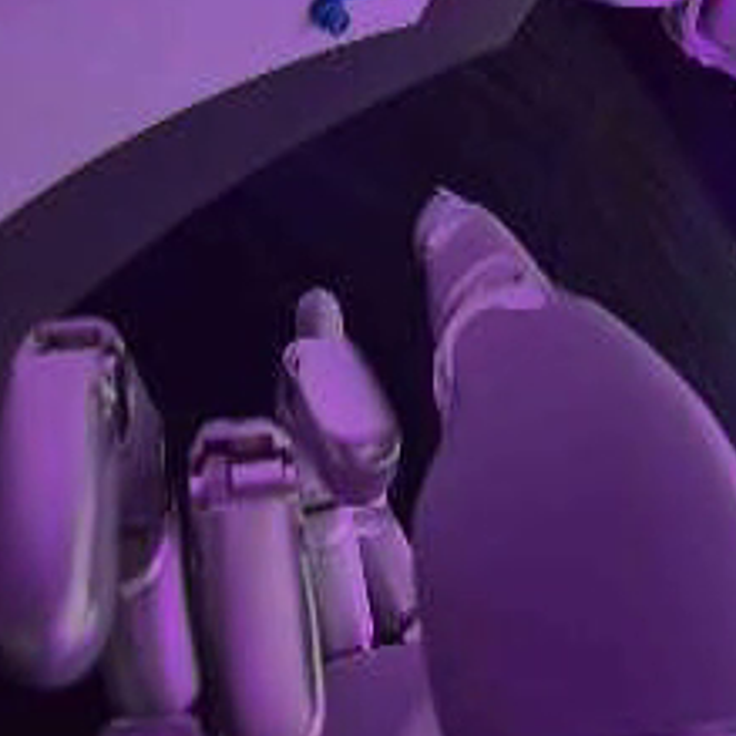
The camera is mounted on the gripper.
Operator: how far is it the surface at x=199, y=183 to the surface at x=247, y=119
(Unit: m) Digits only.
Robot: 0.051
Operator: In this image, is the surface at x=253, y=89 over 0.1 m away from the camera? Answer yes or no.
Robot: Yes.
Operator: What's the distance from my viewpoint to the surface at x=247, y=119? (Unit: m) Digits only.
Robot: 0.306
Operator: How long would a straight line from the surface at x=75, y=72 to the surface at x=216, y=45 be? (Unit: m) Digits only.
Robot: 0.083
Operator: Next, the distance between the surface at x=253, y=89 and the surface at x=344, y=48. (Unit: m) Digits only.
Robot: 0.096
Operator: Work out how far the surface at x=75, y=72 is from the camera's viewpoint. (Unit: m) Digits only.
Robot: 0.153
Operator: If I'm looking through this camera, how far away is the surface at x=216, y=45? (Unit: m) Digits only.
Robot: 0.215
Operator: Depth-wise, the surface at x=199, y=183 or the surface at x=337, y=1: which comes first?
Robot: surface at x=337, y=1
